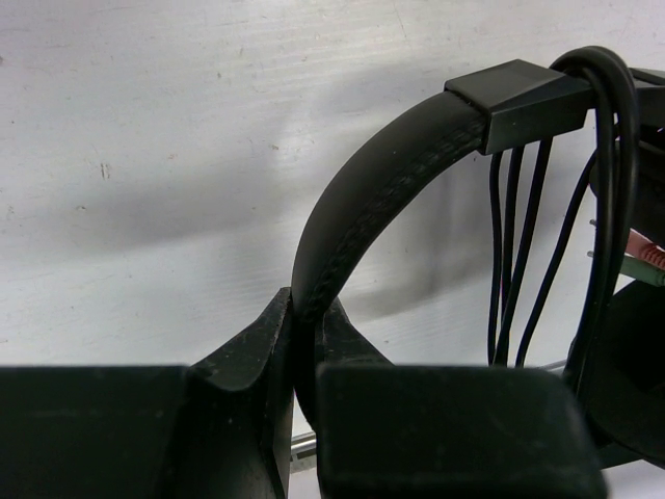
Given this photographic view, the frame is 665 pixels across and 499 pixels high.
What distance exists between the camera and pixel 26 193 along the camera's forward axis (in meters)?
0.16

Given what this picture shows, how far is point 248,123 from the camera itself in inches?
6.40

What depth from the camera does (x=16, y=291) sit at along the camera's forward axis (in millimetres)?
176

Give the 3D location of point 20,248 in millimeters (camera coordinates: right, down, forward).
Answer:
(-126, -2, 167)

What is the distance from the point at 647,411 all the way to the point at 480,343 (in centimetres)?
12.4

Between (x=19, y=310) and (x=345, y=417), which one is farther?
(x=19, y=310)

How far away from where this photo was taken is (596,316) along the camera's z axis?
0.346 feet

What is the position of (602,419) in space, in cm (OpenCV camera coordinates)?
(10.7, 6.4, 15.5)

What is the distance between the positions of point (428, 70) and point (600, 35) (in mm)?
82

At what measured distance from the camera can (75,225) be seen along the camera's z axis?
16.7 centimetres

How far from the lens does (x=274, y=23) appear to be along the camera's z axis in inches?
5.76

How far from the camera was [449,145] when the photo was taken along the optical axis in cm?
9.2

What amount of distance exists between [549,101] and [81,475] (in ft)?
0.34

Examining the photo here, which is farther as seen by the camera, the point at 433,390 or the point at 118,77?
the point at 118,77

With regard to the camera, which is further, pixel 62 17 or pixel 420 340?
pixel 420 340

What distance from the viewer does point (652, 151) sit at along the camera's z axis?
0.11 metres

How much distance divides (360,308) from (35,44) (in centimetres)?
18.1

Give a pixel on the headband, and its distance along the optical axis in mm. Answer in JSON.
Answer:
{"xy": [364, 208], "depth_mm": 97}
